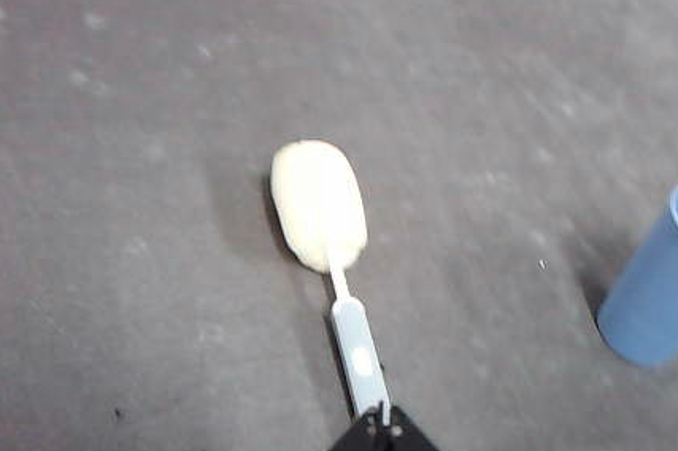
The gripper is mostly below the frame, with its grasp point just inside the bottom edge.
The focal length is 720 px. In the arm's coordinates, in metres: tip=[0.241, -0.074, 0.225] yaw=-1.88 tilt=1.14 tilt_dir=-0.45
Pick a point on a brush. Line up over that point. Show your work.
Brush: at (329, 245)
Where the gripper would land: below the picture
Gap right in the picture ~ 0.021 m
Gap up in the picture ~ 0.239 m
Picture right, in the arm's axes = (cos(yaw), sin(yaw)) = (cos(-1.88), sin(-1.88)) = (-0.304, -0.953)
Picture up, in the arm's axes = (-sin(yaw), cos(yaw)) = (0.953, -0.304)
Move = gap right * picture right + gap up * picture up = 0.021 * (-0.304, -0.953) + 0.239 * (0.953, -0.304) = (0.221, -0.093) m
New position = tip + move = (0.241, -0.074) + (0.221, -0.093) = (0.462, -0.167) m
Length of the move = sqrt(0.221**2 + (-0.093)**2) = 0.240 m
Lined up before moving (within 0.02 m)? 0.240 >= 0.02, so no
